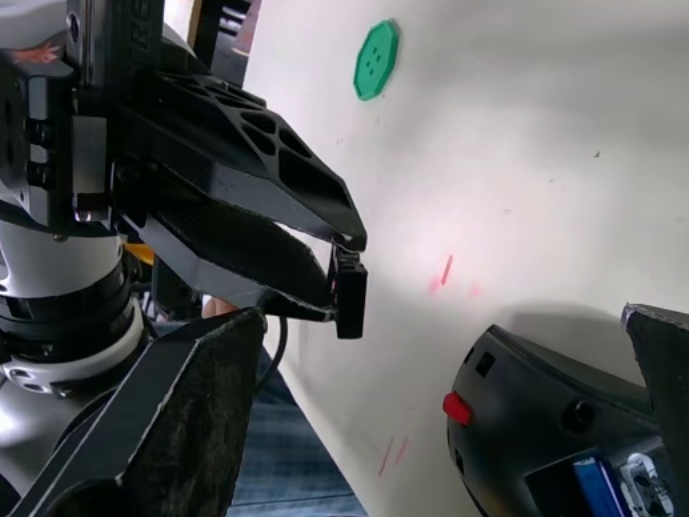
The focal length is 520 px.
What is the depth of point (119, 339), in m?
0.25
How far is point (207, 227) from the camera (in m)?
0.12
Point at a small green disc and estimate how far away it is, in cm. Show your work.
Pixel: (376, 57)
Endpoints: (363, 98), (389, 20)
Apparent size = sqrt((389 - 363)^2 + (98 - 20)^2) = 82 px
Real size: about 4.5 cm
Distance from the camera = focal length * real size / apparent size = 520 * 4.5 / 82 = 28.5 cm
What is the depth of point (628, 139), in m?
0.16
